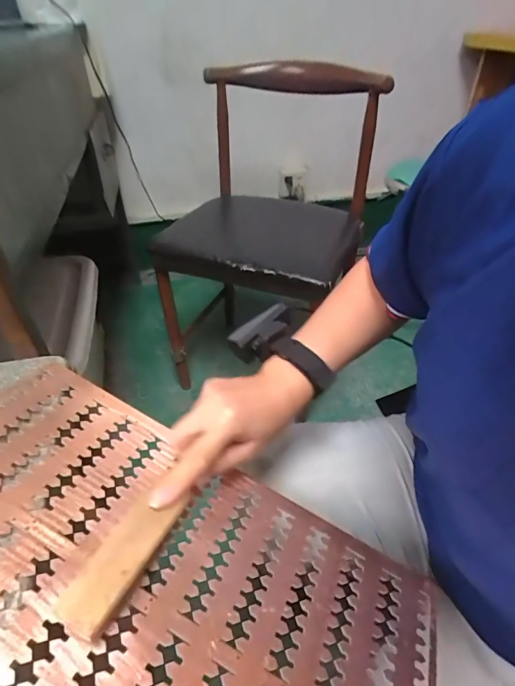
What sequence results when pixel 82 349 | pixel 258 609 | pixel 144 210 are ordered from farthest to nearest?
pixel 144 210, pixel 82 349, pixel 258 609

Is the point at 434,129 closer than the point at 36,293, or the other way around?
the point at 36,293

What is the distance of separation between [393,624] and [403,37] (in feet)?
3.75

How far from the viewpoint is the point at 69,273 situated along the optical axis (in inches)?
33.20

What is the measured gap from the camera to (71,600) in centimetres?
23.0

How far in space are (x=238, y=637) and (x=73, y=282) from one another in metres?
0.78

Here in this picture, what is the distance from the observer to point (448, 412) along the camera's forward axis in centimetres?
25.0

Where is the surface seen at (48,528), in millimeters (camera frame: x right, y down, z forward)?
(-146, 130, 276)

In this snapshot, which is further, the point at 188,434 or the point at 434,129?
the point at 434,129

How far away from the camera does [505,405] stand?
0.22 meters

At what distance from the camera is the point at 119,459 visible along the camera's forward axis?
1.094 ft

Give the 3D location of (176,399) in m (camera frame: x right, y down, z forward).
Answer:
(-0.212, 0.148, 1.034)

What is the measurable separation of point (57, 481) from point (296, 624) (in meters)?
0.20

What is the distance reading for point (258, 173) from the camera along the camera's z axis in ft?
4.22

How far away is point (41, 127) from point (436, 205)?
2.029 feet

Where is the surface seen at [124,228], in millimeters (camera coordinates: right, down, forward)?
(-440, -379, 1304)

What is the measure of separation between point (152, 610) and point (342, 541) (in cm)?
16.0

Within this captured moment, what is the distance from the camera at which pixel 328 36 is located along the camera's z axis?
74.2 centimetres

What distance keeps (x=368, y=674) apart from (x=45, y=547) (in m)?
0.23

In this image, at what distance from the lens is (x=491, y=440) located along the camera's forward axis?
0.23m

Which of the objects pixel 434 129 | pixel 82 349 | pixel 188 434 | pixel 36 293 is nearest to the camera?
pixel 188 434

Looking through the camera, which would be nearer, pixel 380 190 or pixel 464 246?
pixel 464 246

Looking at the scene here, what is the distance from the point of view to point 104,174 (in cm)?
97.2
